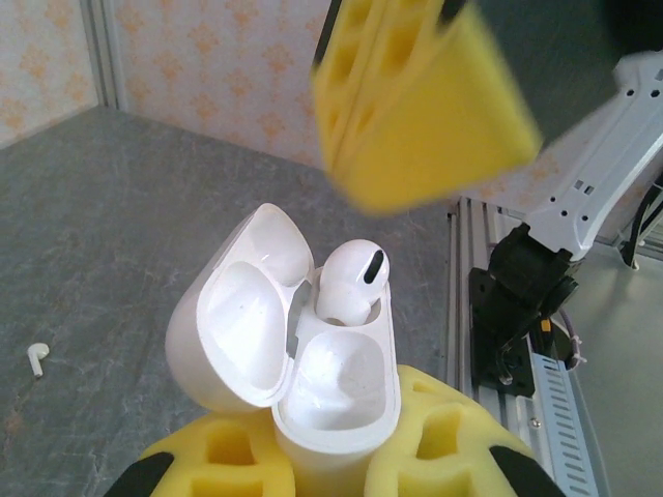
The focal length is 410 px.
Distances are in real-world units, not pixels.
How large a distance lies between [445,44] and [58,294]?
0.495 m

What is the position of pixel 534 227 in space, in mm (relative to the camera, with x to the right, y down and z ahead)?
(211, -23, 411)

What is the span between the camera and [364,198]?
88 millimetres

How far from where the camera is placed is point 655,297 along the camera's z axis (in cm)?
63.9

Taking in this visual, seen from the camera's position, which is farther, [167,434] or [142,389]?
[142,389]

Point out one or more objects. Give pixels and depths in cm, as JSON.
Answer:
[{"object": "short stem", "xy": [36, 366], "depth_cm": 36.9}, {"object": "open white rounded charging case", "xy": [321, 456], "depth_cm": 5.9}]

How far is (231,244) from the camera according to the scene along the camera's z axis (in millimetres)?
80

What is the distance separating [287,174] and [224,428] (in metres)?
0.673

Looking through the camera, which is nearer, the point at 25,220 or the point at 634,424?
the point at 634,424

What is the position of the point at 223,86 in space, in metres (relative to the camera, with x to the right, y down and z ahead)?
(-0.194, -0.307, 0.762)

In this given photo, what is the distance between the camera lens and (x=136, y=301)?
45.3 centimetres

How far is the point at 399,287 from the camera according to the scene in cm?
55.0

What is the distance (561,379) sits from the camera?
479 millimetres

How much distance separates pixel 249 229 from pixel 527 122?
60mm

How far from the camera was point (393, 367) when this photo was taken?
2.98 inches

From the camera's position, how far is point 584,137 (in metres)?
0.657

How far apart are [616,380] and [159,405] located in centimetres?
52.5
